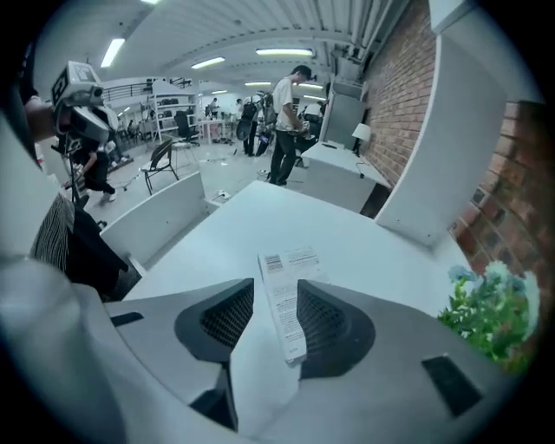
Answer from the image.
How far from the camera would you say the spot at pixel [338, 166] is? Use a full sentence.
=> Judging by eye, the spot at pixel [338, 166] is 745 mm from the camera.
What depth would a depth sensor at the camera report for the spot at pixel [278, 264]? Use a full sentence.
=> The distance from the camera to the spot at pixel [278, 264] comes out to 168 mm.
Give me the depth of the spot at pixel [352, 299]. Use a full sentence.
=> Judging by eye, the spot at pixel [352, 299] is 67 mm from the camera.
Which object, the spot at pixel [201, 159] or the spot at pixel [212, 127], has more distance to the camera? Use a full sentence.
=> Of the two, the spot at pixel [201, 159] and the spot at pixel [212, 127], the farther is the spot at pixel [212, 127].
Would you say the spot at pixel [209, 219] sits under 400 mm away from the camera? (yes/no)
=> yes
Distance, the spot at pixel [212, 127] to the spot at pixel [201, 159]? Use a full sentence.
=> Going straight from the spot at pixel [212, 127] to the spot at pixel [201, 159] covers 2140 mm.
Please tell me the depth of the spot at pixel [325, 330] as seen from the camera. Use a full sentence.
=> The depth of the spot at pixel [325, 330] is 68 mm.
